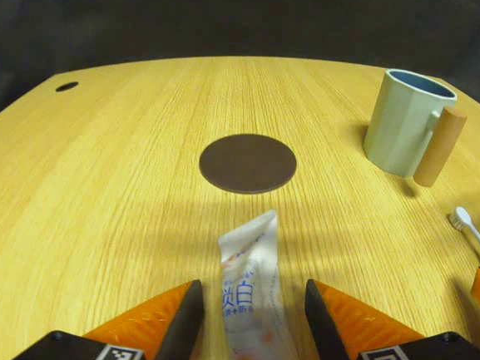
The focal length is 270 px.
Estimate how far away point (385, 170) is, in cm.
26.0
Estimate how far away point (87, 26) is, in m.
0.458
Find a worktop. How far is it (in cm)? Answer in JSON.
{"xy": [55, 201], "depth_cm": 20.5}
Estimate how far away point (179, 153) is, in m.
0.273
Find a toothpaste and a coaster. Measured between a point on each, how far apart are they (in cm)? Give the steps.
Toothpaste: at (252, 318), depth ≈ 12.6 cm
Coaster: at (249, 163), depth ≈ 25.9 cm
Gap in the image plane ≈ 10.2 cm
Depth gap = 25.9 − 12.6 = 13.3 cm
Distance = √(gap in the image plane² + depth gap²) = √(10.2² + 13.3²) = 16.8 cm
